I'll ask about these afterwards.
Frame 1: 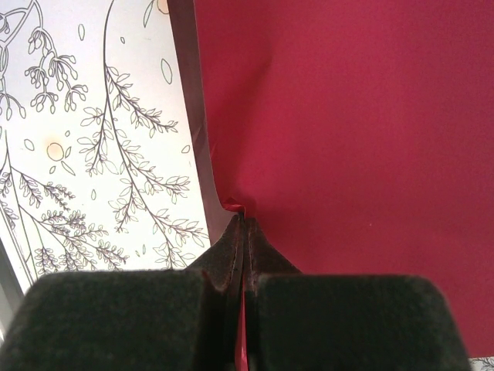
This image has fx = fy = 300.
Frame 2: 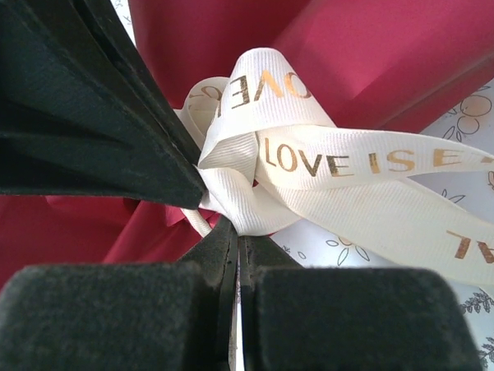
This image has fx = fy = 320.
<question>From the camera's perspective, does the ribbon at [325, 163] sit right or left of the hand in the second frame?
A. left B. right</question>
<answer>B</answer>
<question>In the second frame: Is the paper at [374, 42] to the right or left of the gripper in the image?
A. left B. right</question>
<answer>B</answer>
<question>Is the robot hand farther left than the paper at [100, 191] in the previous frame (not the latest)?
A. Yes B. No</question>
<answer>B</answer>
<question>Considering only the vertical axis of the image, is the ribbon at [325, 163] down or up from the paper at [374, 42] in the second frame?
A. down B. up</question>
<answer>A</answer>
